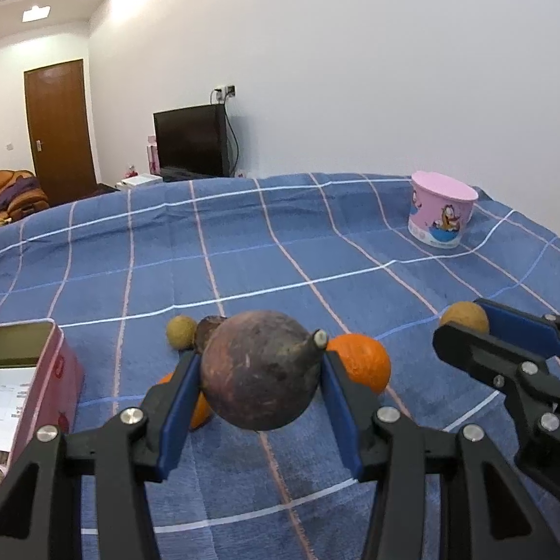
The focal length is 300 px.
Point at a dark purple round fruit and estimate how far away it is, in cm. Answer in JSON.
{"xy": [261, 359], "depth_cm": 9.7}
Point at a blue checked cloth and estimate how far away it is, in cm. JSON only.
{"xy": [321, 249], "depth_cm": 34.4}
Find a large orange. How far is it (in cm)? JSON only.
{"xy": [364, 357], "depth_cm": 16.2}
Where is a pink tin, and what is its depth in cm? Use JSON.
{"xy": [443, 201], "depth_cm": 31.6}
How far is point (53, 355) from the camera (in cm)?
15.2
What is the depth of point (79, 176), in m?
3.44
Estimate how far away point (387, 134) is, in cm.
95.9
